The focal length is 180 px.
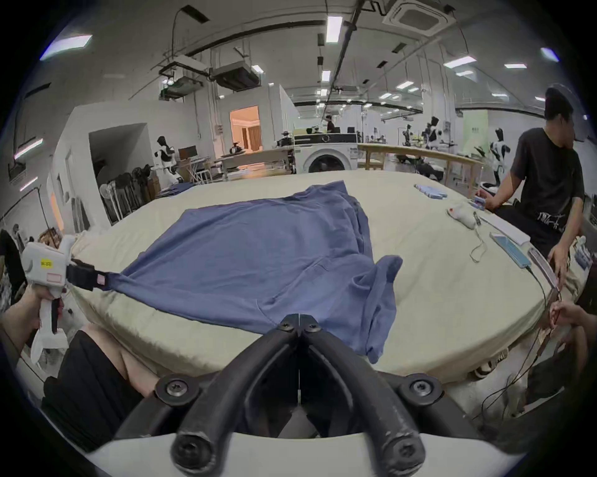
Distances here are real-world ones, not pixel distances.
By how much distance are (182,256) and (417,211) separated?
0.675 meters

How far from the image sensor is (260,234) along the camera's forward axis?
401 mm

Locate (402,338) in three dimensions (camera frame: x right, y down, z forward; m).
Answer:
(0.129, 0.123, 0.172)

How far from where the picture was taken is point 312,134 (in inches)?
55.49

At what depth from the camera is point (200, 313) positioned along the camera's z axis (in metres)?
0.219

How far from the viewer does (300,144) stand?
1459 millimetres

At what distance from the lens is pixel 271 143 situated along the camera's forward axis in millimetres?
5775

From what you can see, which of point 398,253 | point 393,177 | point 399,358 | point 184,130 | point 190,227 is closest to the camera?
point 399,358

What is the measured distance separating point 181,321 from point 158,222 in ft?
1.967

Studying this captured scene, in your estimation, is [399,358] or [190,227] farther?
[190,227]

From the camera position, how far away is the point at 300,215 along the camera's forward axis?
1.545ft

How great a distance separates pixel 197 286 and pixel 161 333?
4.09 inches

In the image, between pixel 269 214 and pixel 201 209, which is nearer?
pixel 269 214

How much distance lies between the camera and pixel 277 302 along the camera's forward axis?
0.766 ft

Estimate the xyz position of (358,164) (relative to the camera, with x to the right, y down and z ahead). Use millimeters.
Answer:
(576, -713, 1541)

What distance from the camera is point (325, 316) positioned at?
206mm

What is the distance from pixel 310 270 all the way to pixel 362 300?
9.8 centimetres

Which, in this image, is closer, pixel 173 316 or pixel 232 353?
pixel 232 353

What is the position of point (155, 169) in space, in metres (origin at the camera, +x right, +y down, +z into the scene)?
(-3.120, -1.519, 2.851)

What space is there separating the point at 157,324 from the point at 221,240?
0.784 feet

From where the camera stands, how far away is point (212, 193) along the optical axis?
35.66 inches

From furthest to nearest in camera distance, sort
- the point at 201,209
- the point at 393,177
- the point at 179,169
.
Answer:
the point at 179,169 > the point at 393,177 > the point at 201,209
